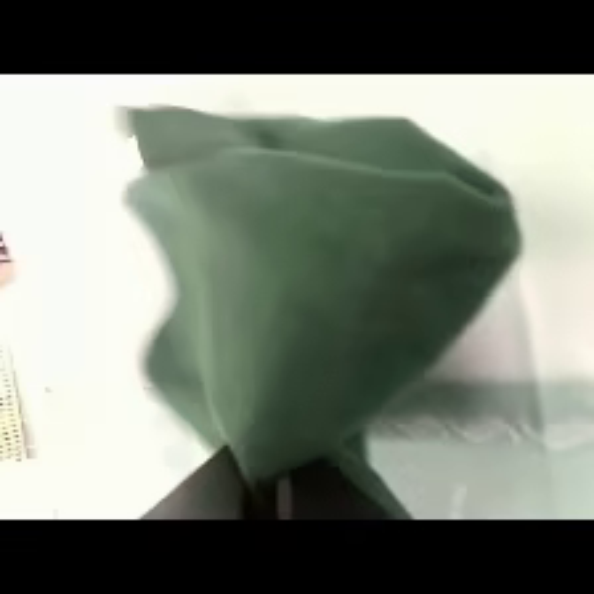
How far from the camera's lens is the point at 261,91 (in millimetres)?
289

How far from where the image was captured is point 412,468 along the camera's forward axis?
0.271m

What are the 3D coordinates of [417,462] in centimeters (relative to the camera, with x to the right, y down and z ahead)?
(7.0, 5.8, 26.8)

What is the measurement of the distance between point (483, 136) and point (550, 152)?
0.024 m

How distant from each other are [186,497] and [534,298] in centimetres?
13.3

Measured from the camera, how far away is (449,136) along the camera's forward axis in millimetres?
211

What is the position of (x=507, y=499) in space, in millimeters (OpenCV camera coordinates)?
(95, 64, 232)

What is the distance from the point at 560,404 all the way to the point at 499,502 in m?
0.053

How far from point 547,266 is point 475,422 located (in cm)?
7.1

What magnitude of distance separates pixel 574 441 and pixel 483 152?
3.96 inches

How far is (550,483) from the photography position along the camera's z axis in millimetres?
215

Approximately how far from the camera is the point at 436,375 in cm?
24.8

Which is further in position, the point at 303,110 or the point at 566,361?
the point at 303,110

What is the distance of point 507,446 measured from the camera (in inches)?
8.91

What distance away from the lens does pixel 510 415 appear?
8.73 inches

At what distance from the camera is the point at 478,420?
0.770 feet

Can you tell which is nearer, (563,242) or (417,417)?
(563,242)

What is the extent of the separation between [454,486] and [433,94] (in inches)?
6.05

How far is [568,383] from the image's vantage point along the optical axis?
0.200 meters

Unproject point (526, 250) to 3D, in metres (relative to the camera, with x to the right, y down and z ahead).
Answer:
(0.087, -0.027, 0.199)
